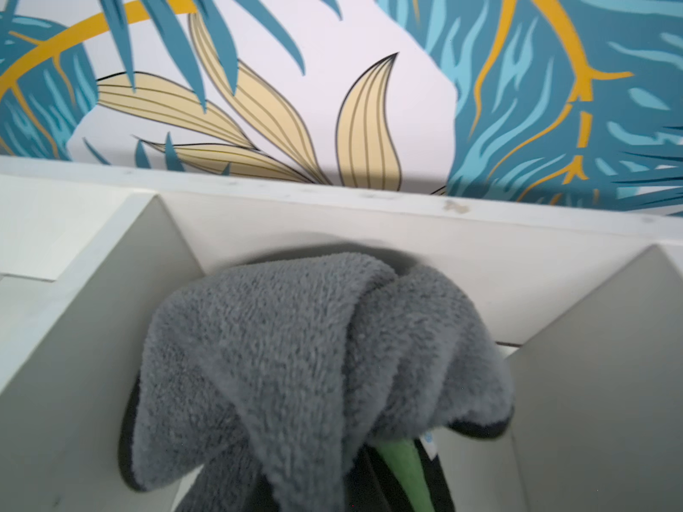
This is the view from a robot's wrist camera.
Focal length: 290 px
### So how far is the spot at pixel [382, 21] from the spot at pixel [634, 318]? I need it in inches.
~10.9 in

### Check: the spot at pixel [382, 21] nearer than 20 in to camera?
yes

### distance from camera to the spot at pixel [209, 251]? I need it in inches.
~5.2 in

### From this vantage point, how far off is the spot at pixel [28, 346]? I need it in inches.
~2.8 in

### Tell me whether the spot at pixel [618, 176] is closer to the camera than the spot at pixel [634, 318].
no

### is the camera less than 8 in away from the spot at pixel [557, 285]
yes

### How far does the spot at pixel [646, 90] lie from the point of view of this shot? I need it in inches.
~11.6 in

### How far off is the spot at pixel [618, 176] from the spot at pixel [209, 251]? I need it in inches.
~17.6 in

